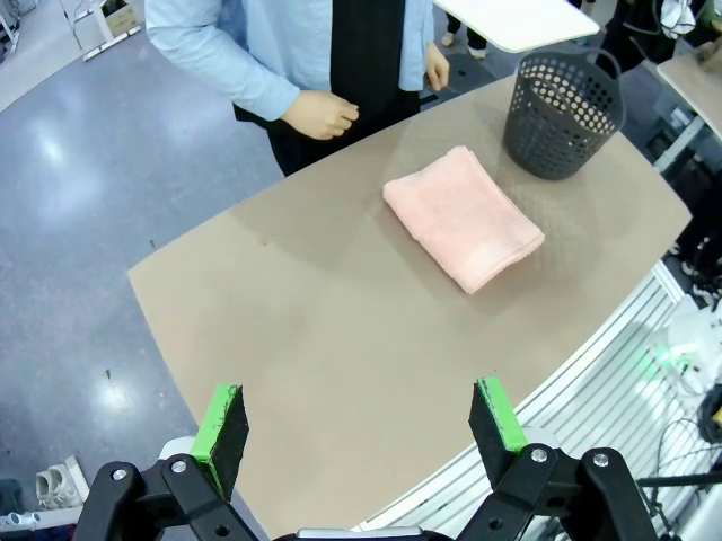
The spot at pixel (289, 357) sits 65 centimetres from the camera.
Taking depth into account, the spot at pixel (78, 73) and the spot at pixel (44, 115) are 42 centimetres apart.
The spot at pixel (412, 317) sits 69 centimetres from the camera.
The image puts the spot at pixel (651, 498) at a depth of 67 centimetres.
